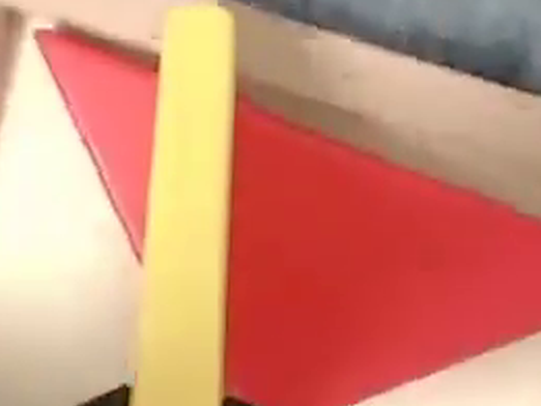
So how much further back is the tray near 488,127 than the point at 210,38, then in cm? Digits only.
2.2

How far off is the red triangle near 384,274 from whoever took this picture in cm? Digits only.
13.9

How far into the scene is the point at 483,233, counting from the camera in cm? Digits only.
13.7

So how far away from us is the point at 322,311 in this picture in cm? Digits only.
14.1

How far away does the point at 262,392 sit from the point where this was shot in cm? Digits only.
14.4

does the point at 353,388 sit further than 19 cm away from the lens
Write 1 for yes and 0 for no.
0

What's the range from the camera to the point at 46,228 in cm? Digits only.
14.8

Is distance camera to the point at 3,166 smaller than 30 cm? Write 1 for yes and 0 for no.
1

